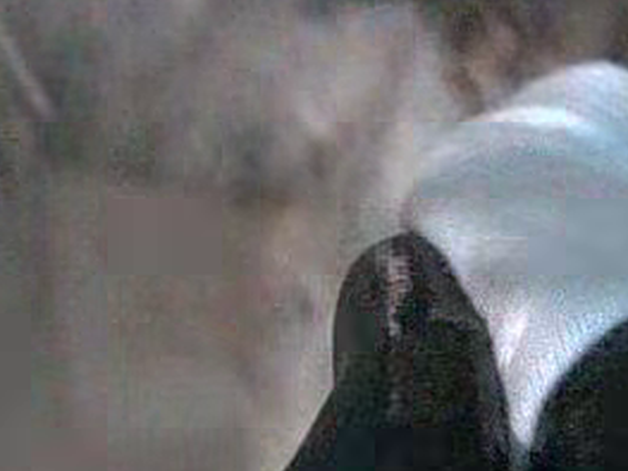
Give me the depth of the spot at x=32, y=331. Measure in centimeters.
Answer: ~92.3 cm
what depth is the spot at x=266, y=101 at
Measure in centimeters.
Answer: ~108.6 cm
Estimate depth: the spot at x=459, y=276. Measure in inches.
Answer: ~3.0 in
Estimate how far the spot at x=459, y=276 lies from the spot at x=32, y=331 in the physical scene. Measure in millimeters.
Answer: ~893 mm
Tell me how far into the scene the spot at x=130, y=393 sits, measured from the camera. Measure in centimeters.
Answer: ~87.0 cm
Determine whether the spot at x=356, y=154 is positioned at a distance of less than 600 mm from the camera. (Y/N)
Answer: N
